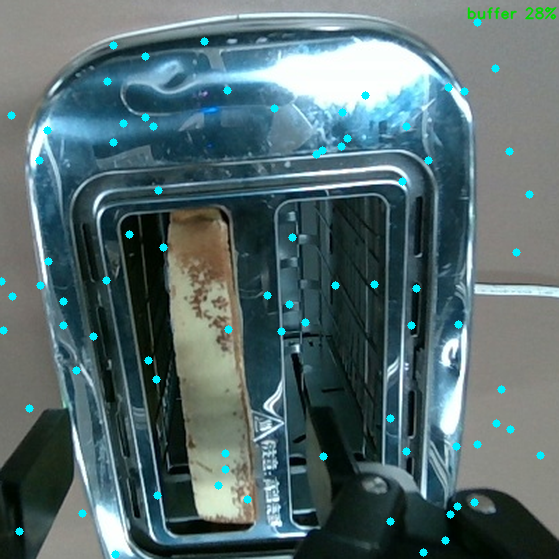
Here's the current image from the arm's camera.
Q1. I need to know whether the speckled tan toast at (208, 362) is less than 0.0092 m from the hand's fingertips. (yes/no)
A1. No.

